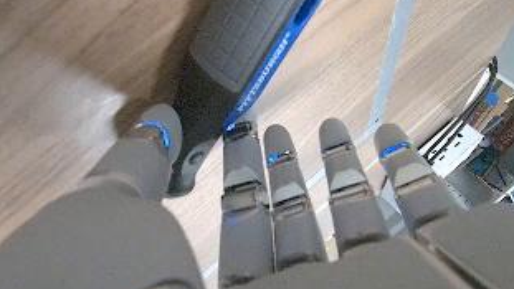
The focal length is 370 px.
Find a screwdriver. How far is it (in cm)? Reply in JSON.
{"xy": [250, 22], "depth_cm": 12.5}
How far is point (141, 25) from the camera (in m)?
0.130
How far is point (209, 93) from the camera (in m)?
0.137
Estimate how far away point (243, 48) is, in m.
0.129
